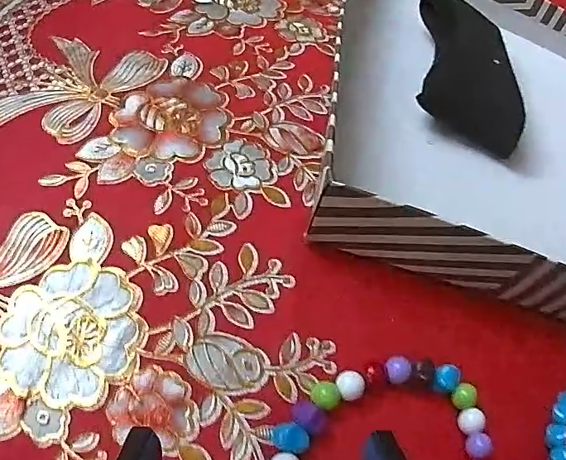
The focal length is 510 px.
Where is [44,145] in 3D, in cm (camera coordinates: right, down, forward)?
(-10.0, -4.0, 20.0)

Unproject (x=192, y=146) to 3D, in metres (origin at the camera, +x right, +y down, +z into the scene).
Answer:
(-0.037, -0.036, 0.211)

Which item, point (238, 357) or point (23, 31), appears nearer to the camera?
point (238, 357)

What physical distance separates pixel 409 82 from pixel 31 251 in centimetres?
20.0

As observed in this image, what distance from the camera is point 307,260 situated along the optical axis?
0.190m

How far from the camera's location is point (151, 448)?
0.105 m

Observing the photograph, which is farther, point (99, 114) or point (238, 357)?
point (99, 114)

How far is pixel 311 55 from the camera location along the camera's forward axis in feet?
0.850

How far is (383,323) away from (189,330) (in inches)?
2.75

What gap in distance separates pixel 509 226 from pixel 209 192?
0.134m

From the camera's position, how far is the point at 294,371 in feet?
0.545

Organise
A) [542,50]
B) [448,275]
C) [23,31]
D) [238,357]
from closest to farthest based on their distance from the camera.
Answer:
[238,357] → [448,275] → [23,31] → [542,50]

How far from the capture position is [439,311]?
189 millimetres

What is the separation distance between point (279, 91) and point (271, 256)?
9.1 cm

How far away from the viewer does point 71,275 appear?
170 mm

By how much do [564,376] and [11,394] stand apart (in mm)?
213

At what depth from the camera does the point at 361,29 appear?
273 millimetres

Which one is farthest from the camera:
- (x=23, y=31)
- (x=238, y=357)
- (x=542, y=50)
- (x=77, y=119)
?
(x=542, y=50)

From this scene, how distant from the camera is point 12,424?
5.48 inches

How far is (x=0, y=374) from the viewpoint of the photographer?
147 mm

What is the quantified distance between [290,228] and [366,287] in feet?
0.121

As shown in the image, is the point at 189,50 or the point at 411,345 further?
the point at 189,50

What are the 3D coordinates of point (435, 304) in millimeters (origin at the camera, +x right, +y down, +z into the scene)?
(59, 27, 190)
